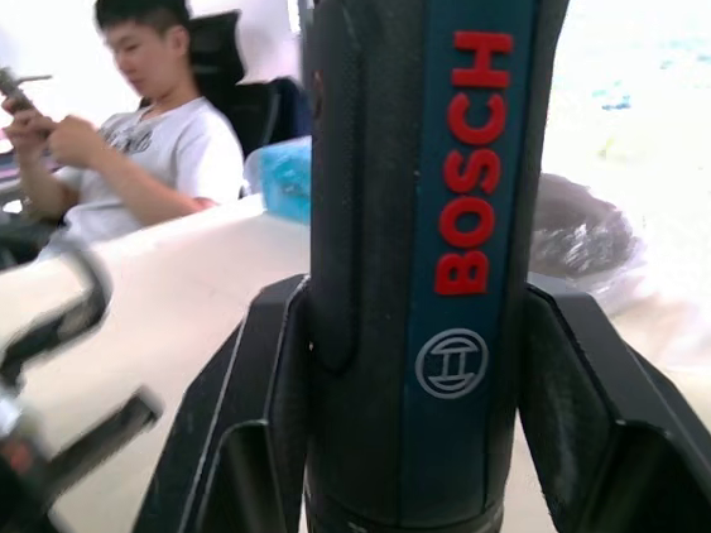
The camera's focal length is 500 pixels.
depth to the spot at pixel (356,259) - 6.9 cm
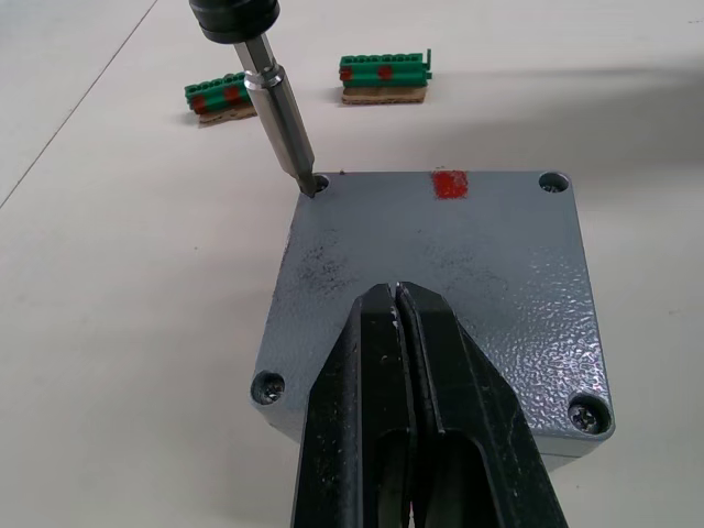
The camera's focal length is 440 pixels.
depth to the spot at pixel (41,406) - 16.2 cm
